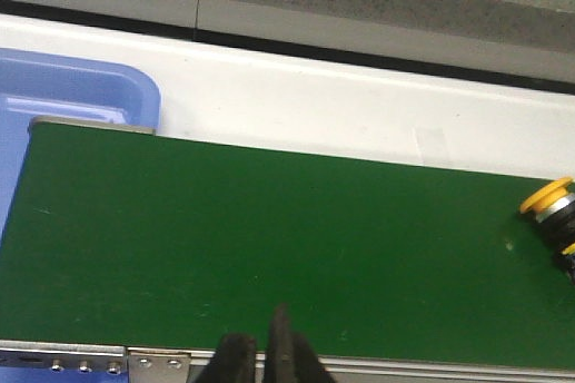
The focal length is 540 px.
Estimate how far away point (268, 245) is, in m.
0.335
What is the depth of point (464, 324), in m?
0.328
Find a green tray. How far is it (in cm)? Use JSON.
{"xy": [145, 239], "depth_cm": 32.2}
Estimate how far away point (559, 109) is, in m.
0.552
